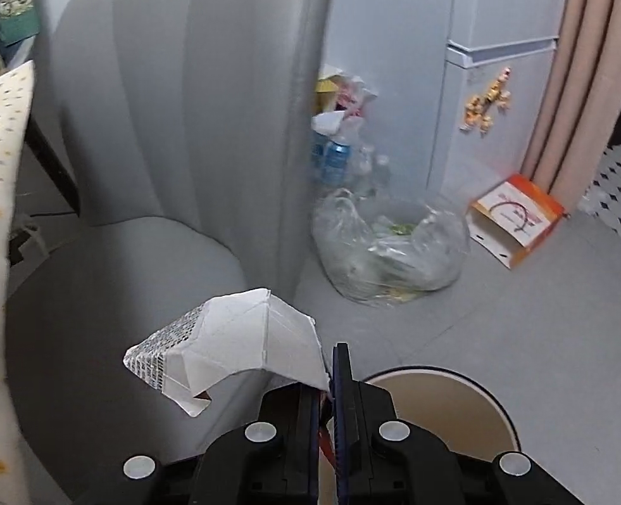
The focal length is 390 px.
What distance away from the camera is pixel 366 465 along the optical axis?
0.230ft

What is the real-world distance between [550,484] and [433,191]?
95.8 cm

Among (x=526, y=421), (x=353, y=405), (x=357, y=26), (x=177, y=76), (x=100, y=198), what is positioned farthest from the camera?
(x=357, y=26)

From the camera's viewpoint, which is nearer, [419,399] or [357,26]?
[419,399]

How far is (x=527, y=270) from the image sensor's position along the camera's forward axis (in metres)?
1.011

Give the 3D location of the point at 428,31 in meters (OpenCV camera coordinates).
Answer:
(0.245, -0.468, 0.703)

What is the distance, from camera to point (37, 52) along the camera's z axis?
0.672 meters

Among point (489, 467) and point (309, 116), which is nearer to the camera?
point (489, 467)

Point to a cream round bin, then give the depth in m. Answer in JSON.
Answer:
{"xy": [481, 404], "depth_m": 0.413}

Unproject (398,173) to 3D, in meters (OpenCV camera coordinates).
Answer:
(0.242, -0.219, 1.042)

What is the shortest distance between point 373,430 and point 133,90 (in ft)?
1.759

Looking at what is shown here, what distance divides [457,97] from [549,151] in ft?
1.657

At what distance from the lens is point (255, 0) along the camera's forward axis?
28.0 cm

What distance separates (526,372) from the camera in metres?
0.816

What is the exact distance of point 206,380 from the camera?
0.089 meters

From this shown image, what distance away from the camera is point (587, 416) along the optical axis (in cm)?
71.6

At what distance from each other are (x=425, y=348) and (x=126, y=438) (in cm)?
70.8

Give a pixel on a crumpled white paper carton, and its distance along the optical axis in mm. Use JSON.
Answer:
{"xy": [234, 347], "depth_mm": 90}

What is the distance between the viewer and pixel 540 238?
3.304 ft
